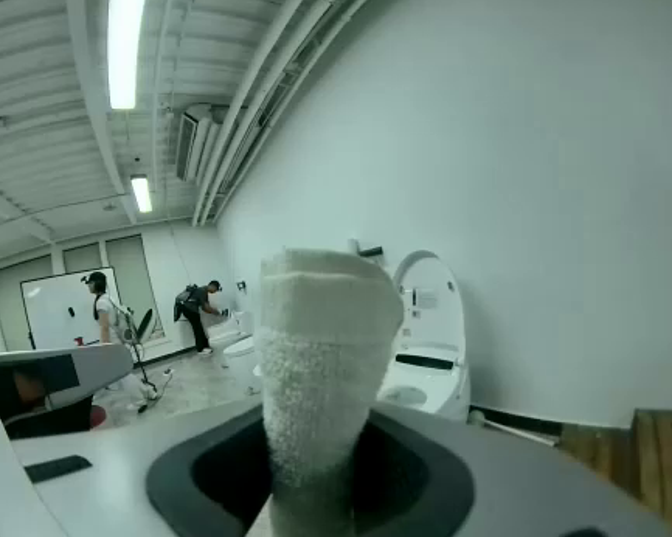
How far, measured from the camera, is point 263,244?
2.902 metres

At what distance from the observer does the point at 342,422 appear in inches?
2.85

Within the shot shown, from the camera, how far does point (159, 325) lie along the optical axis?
3.657m

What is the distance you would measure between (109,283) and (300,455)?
3615mm

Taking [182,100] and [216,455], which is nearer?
[216,455]

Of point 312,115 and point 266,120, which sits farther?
point 266,120

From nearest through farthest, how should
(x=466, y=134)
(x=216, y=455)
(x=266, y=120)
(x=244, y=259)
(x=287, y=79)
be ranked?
(x=216, y=455)
(x=466, y=134)
(x=287, y=79)
(x=266, y=120)
(x=244, y=259)

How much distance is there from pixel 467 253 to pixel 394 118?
0.846 meters

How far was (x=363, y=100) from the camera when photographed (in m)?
1.359

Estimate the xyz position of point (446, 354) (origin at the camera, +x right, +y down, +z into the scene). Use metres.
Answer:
(0.514, 0.388, 1.004)

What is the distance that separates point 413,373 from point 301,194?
1697mm

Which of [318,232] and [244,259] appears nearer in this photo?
[318,232]

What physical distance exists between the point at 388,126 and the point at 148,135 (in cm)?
250.6

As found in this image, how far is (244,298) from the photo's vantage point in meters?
3.975

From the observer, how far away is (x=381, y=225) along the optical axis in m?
1.474

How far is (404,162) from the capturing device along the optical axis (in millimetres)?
1258

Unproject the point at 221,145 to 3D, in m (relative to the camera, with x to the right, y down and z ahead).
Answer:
(-1.190, -1.337, 2.192)

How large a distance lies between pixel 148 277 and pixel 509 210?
204.92 inches

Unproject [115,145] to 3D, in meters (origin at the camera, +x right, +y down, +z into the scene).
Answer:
(-2.351, -1.414, 1.791)

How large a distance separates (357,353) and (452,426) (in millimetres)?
43

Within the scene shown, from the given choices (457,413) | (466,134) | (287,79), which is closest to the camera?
(457,413)

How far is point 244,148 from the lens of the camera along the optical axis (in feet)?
8.420

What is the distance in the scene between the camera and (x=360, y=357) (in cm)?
7.8
